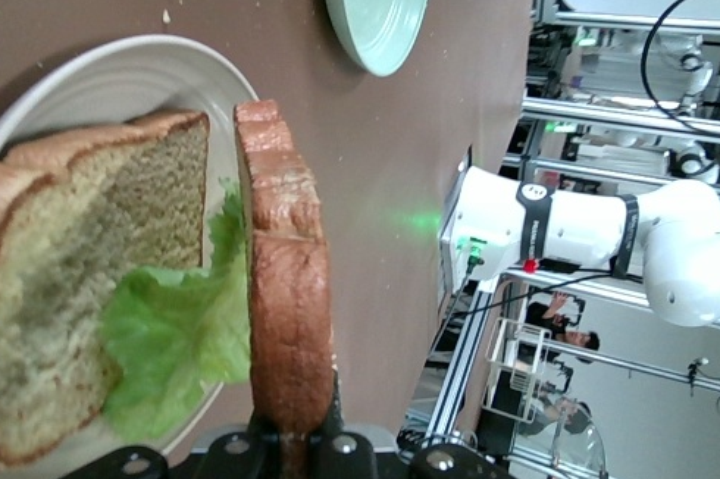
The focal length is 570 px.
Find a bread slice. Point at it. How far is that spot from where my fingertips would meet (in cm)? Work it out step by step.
Where the fingertips would meet: pixel (301, 400), depth ≈ 16.4 cm
Bread slice: pixel (33, 234), depth ≈ 17.3 cm
Forward = object depth - fingertip depth = 17.3 - 16.4 = 0.9 cm
Right of the fingertips ≈ -8.3 cm
Down from the fingertips ≈ -4.7 cm
Total distance = √(forward² + right² + down²) = √(0.9² + (-8.3)² + (-4.7)²) = 9.6 cm
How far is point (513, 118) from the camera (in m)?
1.44
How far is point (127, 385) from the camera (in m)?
0.23
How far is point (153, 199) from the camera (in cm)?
23.7
